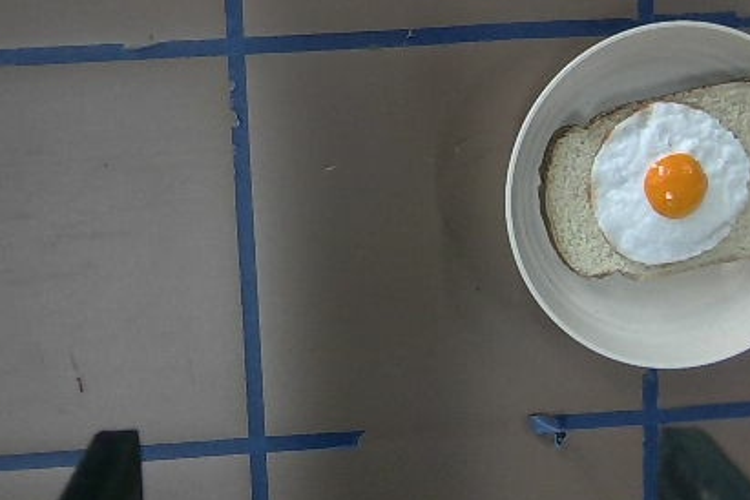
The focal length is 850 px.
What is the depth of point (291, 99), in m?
0.49
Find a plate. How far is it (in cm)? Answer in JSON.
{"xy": [699, 316], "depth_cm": 50.3}
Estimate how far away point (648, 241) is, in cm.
48.2
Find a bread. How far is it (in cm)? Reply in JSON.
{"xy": [736, 103], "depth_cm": 48.3}
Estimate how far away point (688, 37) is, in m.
0.48
